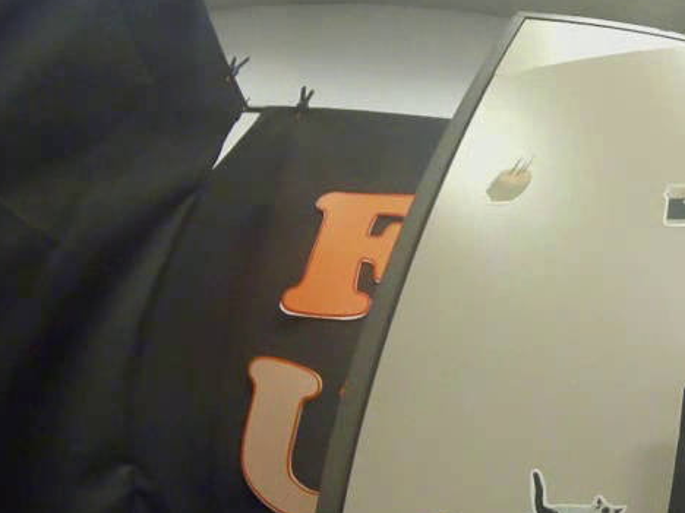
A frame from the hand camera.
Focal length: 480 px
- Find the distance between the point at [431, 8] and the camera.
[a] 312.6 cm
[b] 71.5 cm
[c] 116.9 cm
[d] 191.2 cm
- [d]
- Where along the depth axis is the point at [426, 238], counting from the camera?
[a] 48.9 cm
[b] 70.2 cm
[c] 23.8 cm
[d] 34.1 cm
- [d]
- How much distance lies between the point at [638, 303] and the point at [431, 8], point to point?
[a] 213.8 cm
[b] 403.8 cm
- [a]
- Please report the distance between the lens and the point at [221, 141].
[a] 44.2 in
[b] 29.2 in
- [a]
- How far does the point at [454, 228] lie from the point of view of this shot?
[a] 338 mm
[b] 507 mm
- [a]
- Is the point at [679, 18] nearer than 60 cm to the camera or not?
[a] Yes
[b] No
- [b]
